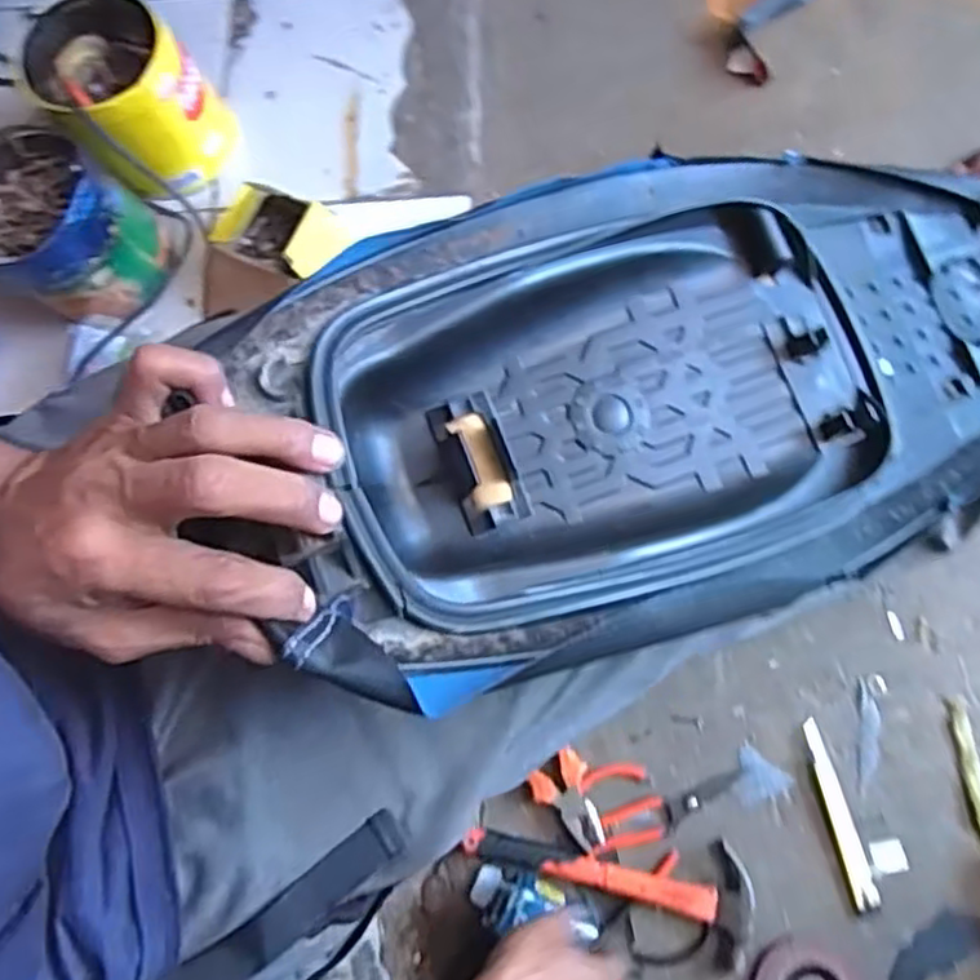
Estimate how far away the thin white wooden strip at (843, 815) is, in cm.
76.3
